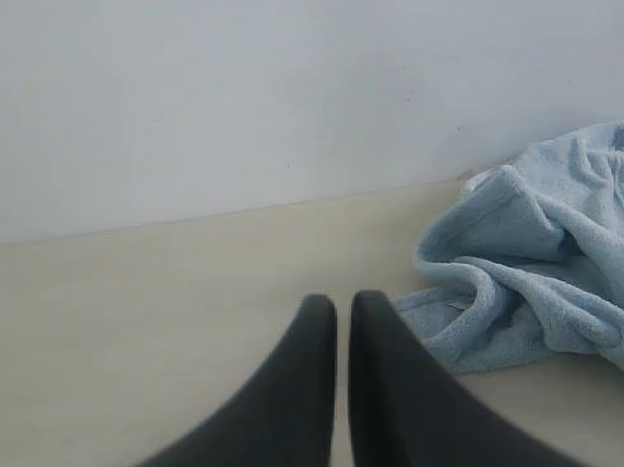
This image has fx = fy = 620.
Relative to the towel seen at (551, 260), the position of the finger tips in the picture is lower.
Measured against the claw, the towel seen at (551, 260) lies right.
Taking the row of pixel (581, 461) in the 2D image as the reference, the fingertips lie above it.
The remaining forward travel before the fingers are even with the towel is 38 cm.
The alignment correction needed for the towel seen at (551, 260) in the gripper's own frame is 18 cm right and 16 cm down.
